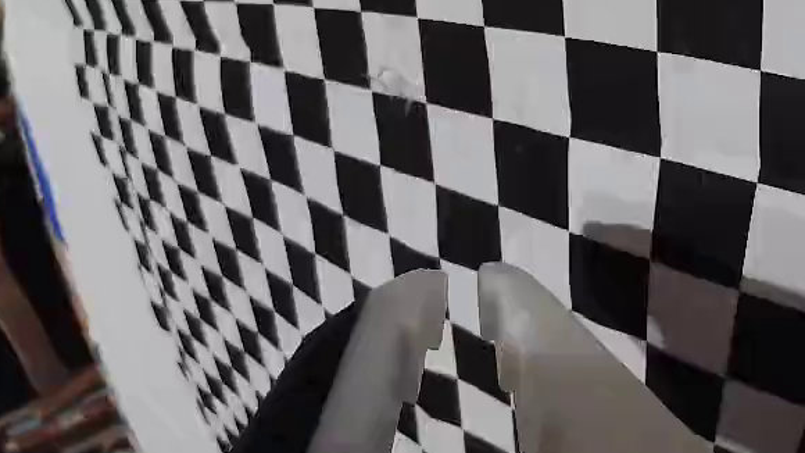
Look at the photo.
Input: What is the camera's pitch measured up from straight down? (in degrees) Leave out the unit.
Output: 56
